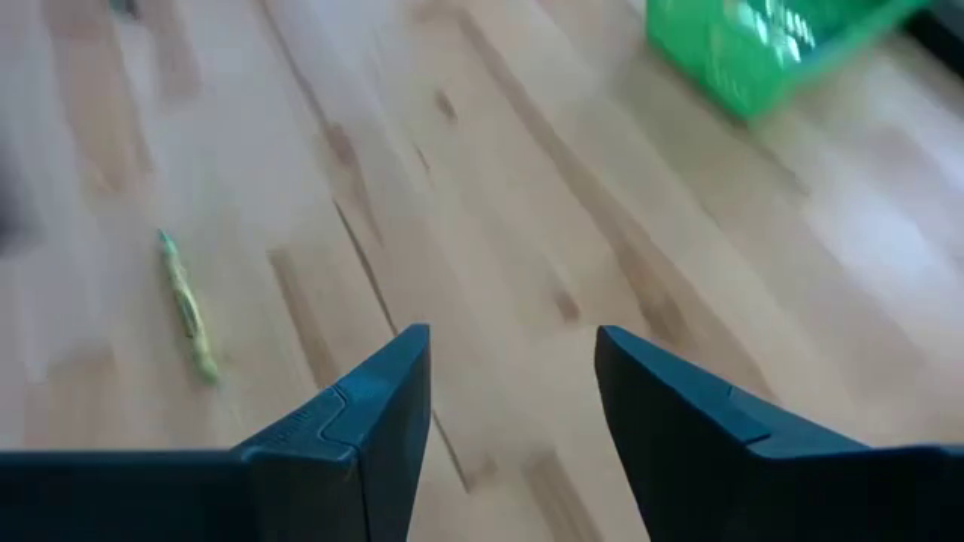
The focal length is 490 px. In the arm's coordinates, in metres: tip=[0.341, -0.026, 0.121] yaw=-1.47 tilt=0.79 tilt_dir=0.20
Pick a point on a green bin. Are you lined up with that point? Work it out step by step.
Green bin: at (750, 45)
Spot straight below the gripper: (530, 422)
Offset right in the picture ~ 0.117 m
Offset up in the picture ~ 0.172 m
Picture right, in the arm's axes = (cos(yaw), sin(yaw)) = (cos(-1.47), sin(-1.47)) = (0.101, -0.995)
Picture up, in the arm's axes = (-sin(yaw), cos(yaw)) = (0.995, 0.101)
Move = offset right * picture right + offset up * picture up = 0.117 * (0.101, -0.995) + 0.172 * (0.995, 0.101) = (0.183, -0.099) m
Goal = tip + move = (0.341, -0.026) + (0.183, -0.099) = (0.524, -0.125) m
Length of the move = sqrt(0.183**2 + (-0.099)**2) = 0.208 m
Lined up (within 0.02 m)? 0.208 >= 0.02, so no
